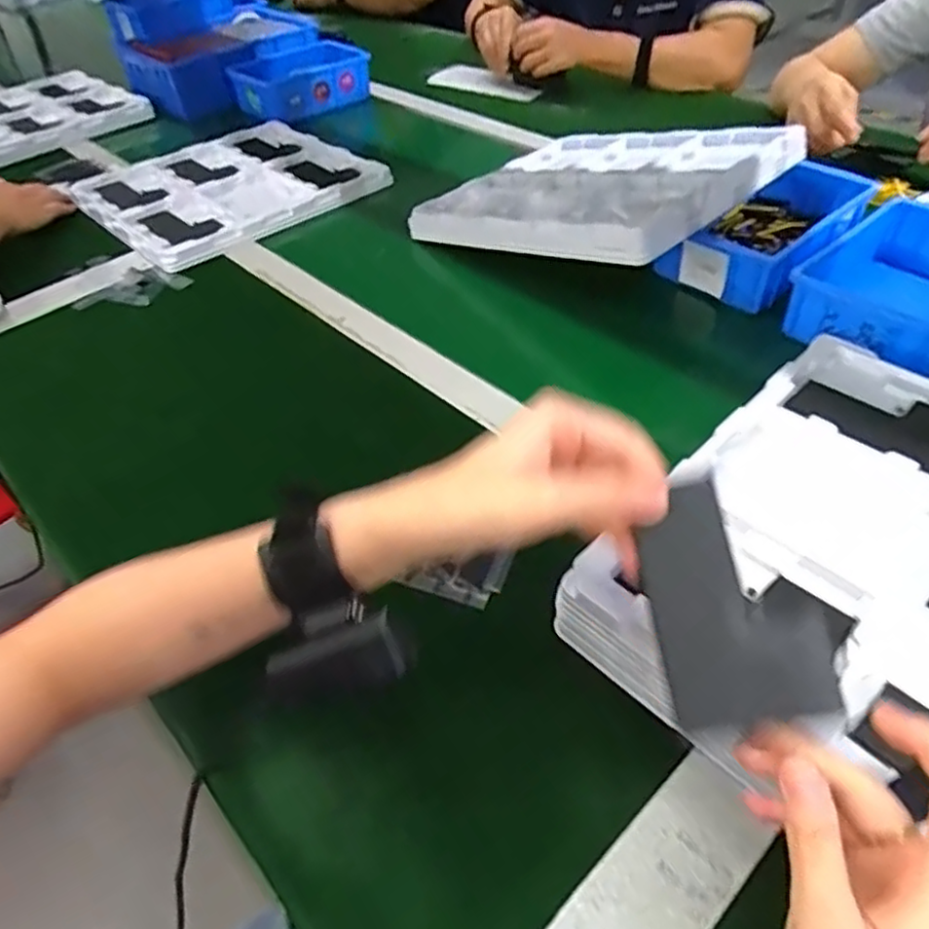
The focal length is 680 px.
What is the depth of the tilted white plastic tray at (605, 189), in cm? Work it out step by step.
Edge pixels: (413, 208), (755, 193)
Actual size ≈ 35.7 cm
Size in the image = sqrt((755 - 413)^2 + (208 - 193)^2) = 342 px
Distance = focal length * actual size / size in the image = 680 * 35.7 / 342 = 71.0 cm
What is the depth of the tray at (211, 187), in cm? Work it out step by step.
Edge pixels: (125, 245), (381, 163)
Actual size ≈ 35.6 cm
Size in the image = sqrt((381 - 125)^2 + (245 - 163)^2) = 269 px
Distance = focal length * actual size / size in the image = 680 * 35.6 / 269 = 90.0 cm
